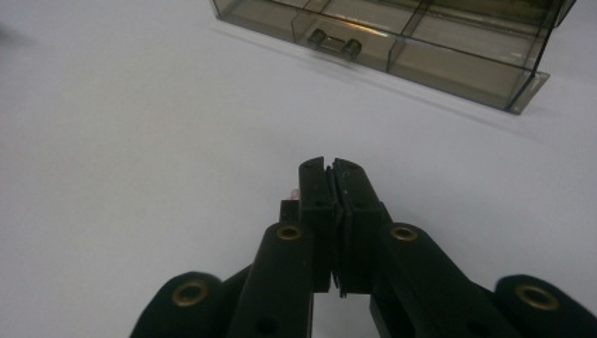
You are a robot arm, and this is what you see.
| point-to-point distance the spot at column 128, row 140–the open drawer at column 393, row 38 | 17.7 centimeters |
| the spot at column 376, row 266 depth | 7.5 centimeters |
| distance camera to the open drawer at column 393, row 38 | 17.6 centimeters |
| range the spot at column 483, row 189 to the spot at column 376, row 266 | 11.0 centimeters |
| the spot at column 483, row 189 or the spot at column 240, row 42 farther away | the spot at column 240, row 42 |
| the spot at column 233, row 271 distance from viewpoint | 14.9 centimeters |
| the spot at column 128, row 140 compared to the spot at column 102, row 296, nearer | the spot at column 102, row 296 |
| the spot at column 441, row 131 depth from viewpoint | 17.3 centimeters |
